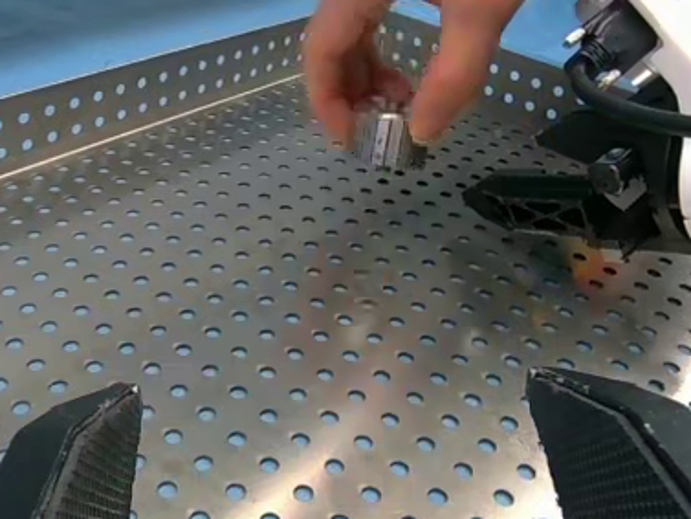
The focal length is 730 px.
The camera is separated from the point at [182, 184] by 0.36 m.
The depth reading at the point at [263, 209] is 0.35 m.
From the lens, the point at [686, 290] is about 0.34 m away.
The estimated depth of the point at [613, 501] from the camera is 0.08 m.
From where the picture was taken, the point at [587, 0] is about 0.26 m away.
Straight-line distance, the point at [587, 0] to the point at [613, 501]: 0.22 m.
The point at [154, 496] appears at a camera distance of 0.21 m.
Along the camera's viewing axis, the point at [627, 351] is 0.29 m out.
